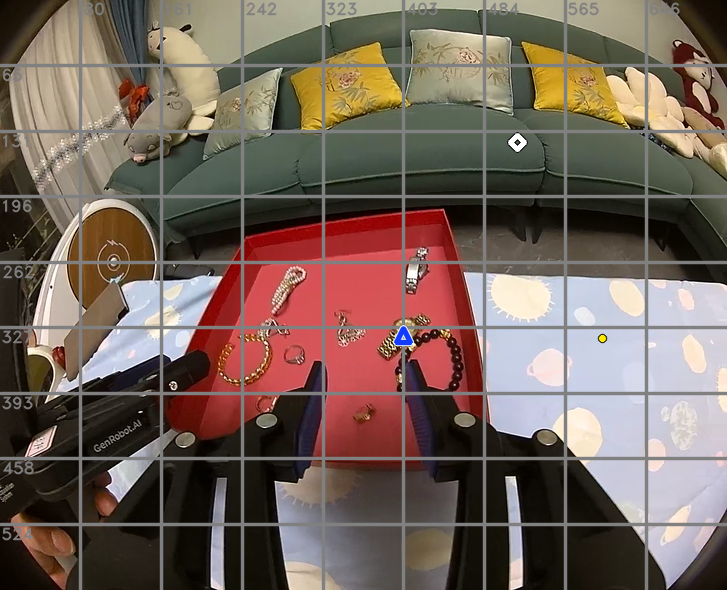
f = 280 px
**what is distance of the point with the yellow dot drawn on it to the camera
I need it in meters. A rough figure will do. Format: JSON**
{"estimate_m": 0.18}

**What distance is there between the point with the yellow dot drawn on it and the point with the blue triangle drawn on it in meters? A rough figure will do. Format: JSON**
{"estimate_m": 0.19}

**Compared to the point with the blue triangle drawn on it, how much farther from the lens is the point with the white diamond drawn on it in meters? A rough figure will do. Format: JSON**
{"estimate_m": 0.36}

